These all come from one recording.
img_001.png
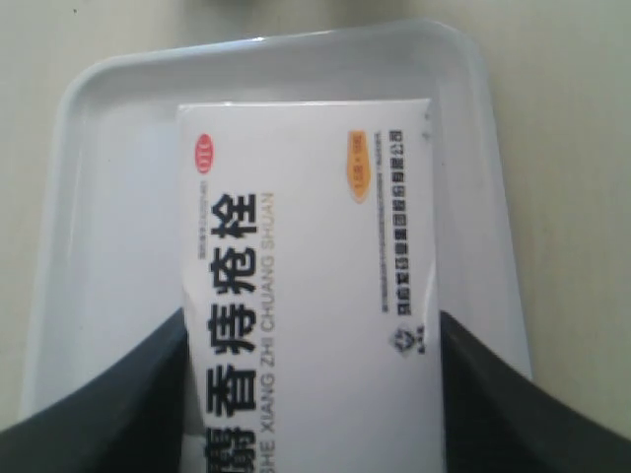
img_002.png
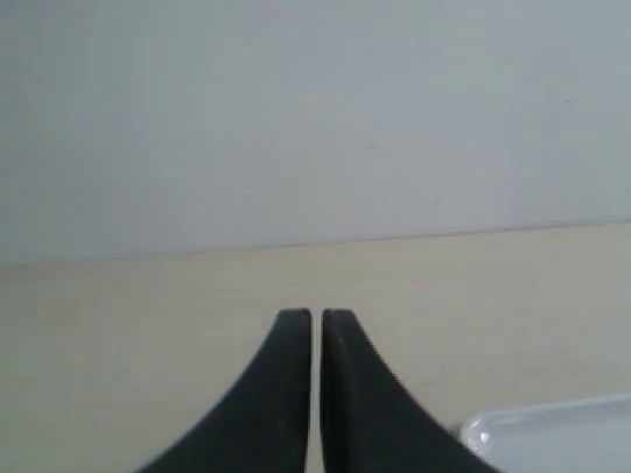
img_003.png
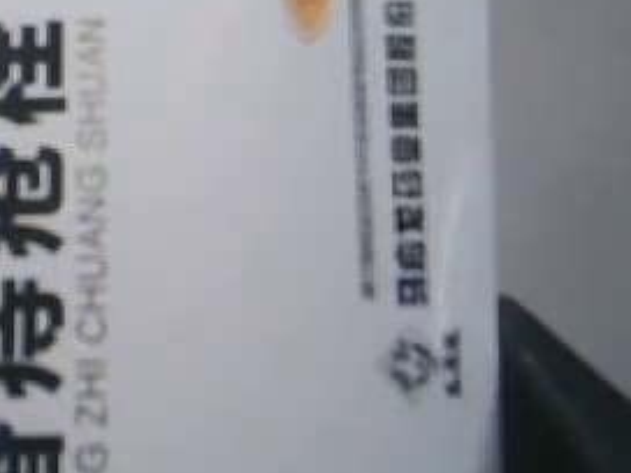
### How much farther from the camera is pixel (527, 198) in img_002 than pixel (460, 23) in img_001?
48.4 centimeters

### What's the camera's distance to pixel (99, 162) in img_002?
About 62.2 centimeters

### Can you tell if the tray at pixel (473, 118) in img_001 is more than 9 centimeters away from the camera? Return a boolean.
True

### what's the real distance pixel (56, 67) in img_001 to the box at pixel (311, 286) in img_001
About 20.8 centimeters

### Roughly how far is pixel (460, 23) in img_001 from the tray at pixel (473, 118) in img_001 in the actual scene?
About 4.5 centimeters

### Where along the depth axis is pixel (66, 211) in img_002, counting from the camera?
About 64.3 centimeters

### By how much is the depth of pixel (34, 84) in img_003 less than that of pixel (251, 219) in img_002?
57.5 centimeters

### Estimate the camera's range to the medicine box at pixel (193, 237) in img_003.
About 9.6 centimeters

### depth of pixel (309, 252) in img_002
About 69.5 centimeters

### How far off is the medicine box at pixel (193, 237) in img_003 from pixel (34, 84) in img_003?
About 1.9 centimeters

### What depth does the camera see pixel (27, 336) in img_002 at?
About 55.6 centimeters

